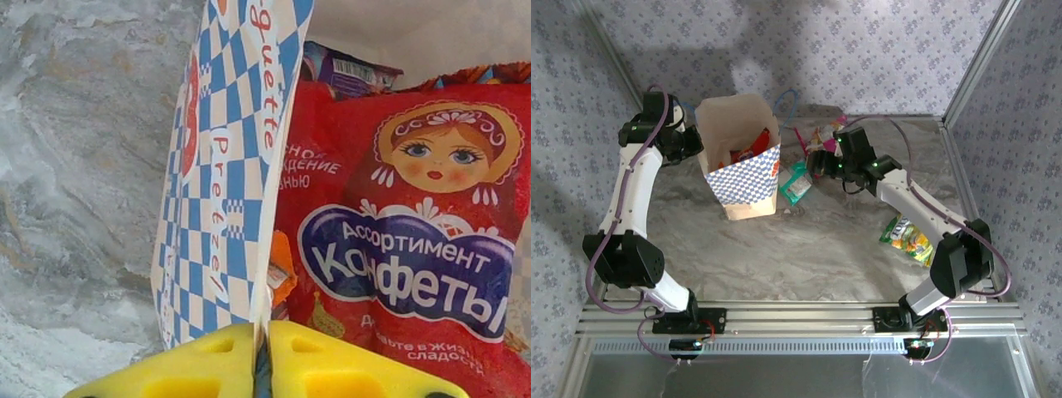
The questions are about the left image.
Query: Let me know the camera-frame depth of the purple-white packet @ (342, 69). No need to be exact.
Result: Roughly 0.35 m.
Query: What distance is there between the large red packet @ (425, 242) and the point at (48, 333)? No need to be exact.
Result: Looks like 0.25 m.
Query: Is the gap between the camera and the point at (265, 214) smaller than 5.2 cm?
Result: No.
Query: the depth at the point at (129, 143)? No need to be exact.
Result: Estimated at 0.33 m.
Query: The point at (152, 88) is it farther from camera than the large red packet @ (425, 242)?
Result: Yes.
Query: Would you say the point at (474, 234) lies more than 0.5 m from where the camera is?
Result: No.
